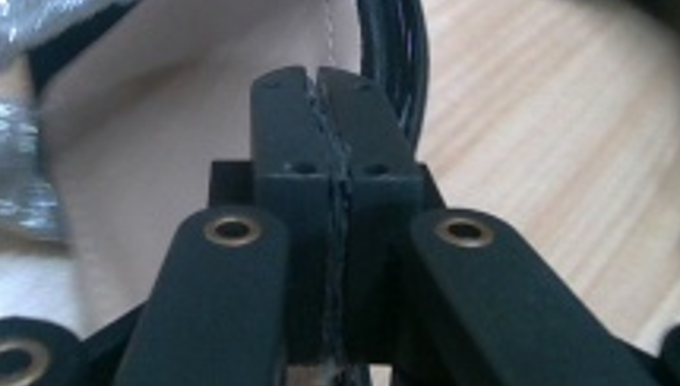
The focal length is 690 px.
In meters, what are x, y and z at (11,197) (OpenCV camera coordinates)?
(-0.071, 0.001, 0.141)

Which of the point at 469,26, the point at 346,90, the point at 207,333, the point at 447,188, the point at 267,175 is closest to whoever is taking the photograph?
the point at 207,333

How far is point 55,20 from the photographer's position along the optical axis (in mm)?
90

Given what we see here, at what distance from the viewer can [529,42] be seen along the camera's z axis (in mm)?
225

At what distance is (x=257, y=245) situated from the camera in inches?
2.96

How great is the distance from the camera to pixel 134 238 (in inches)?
5.47

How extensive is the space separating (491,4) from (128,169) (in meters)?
0.137

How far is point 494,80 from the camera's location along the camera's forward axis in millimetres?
214

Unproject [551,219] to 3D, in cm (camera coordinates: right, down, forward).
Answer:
(5.9, 0.7, 20.3)

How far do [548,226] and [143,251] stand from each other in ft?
0.385

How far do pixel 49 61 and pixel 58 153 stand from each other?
22 mm

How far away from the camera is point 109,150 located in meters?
0.145

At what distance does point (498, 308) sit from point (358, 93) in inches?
2.07

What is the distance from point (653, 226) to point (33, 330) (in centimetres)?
19.4

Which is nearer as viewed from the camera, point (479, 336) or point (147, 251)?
point (479, 336)

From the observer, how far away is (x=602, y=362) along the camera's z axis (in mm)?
61

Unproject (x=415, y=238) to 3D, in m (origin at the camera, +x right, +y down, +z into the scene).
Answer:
(0.008, 0.005, 0.079)

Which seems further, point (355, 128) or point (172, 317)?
point (355, 128)

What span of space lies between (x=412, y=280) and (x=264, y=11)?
76mm

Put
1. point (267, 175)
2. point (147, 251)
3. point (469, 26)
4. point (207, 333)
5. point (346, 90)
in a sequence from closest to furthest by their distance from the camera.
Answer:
point (207, 333) < point (267, 175) < point (346, 90) < point (147, 251) < point (469, 26)

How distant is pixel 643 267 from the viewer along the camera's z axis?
0.684ft

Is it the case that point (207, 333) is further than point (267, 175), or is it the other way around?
point (267, 175)

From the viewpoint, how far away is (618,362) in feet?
0.201
